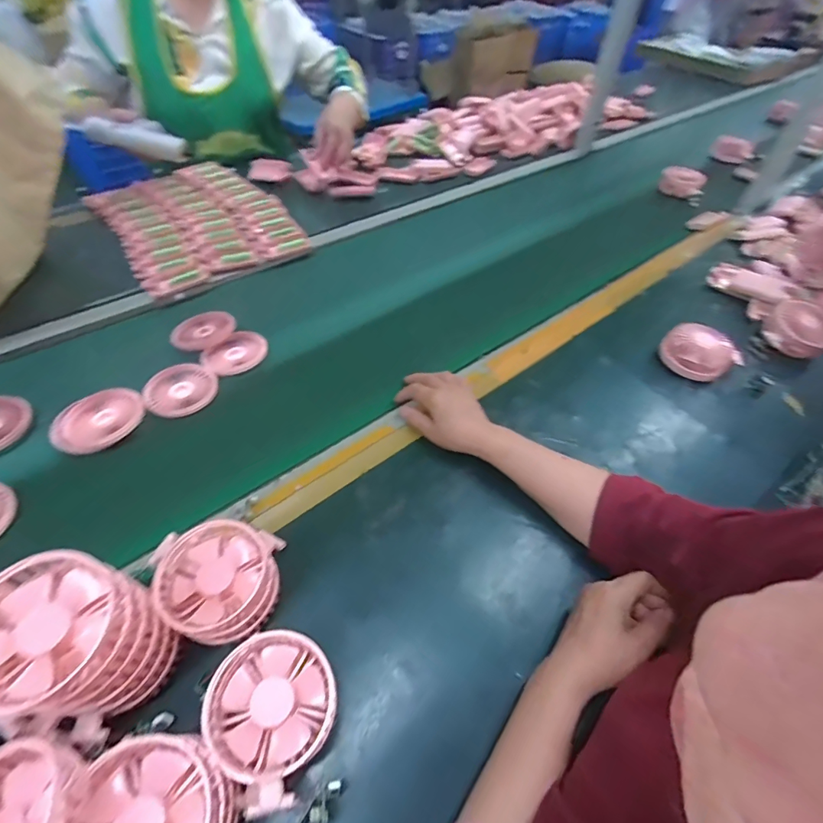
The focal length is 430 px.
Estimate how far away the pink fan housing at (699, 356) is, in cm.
65.1
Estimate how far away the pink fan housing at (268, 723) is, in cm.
33.3
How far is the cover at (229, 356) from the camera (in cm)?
64.6
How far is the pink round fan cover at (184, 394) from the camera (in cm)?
59.2
